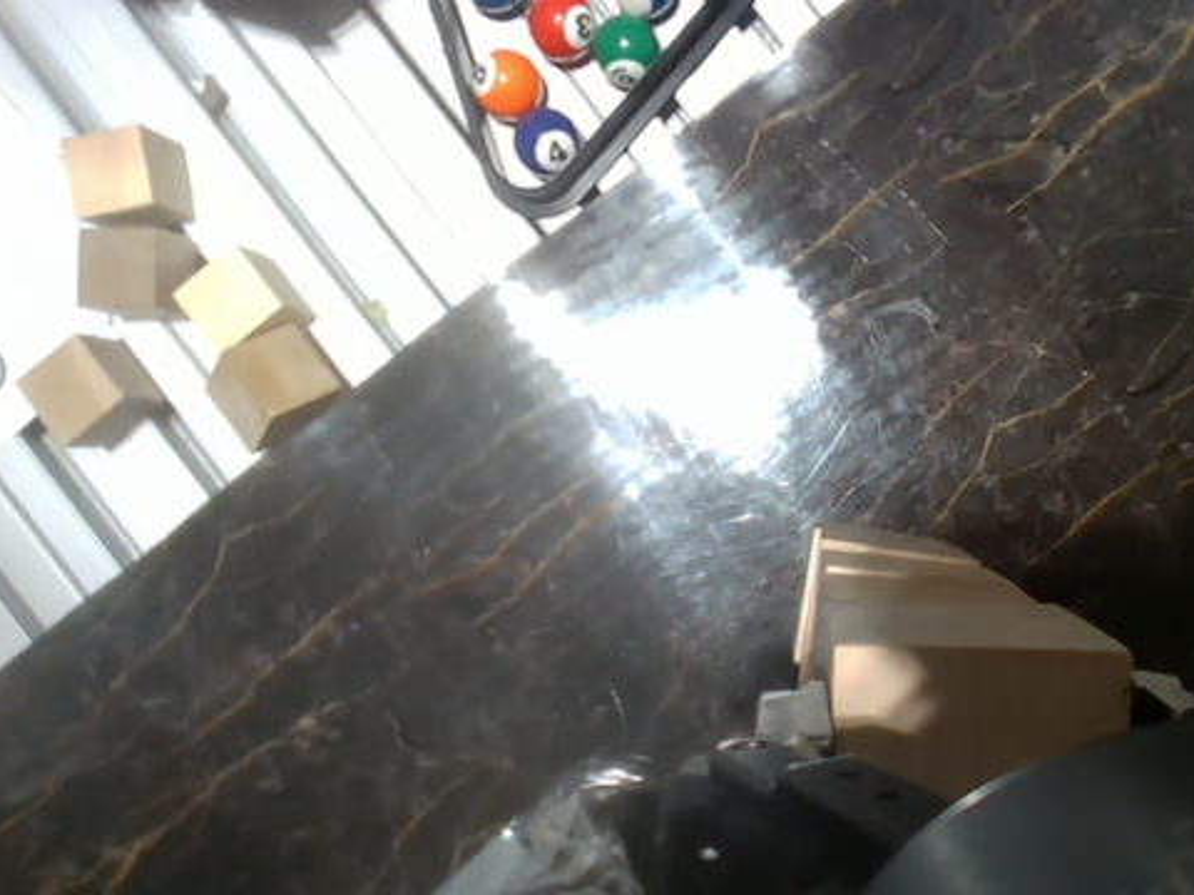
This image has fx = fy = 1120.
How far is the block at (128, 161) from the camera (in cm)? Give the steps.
Physical span ≈ 3.4 cm
Edge pixels: (128, 128), (128, 222)
Span in the image = 222 - 128 = 94 px
Distance = focal length · physical span / span in the image = 1120 · 3.4 / 94 = 40.5 cm
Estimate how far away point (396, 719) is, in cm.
43.4
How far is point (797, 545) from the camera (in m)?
0.432
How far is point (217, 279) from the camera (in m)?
0.411
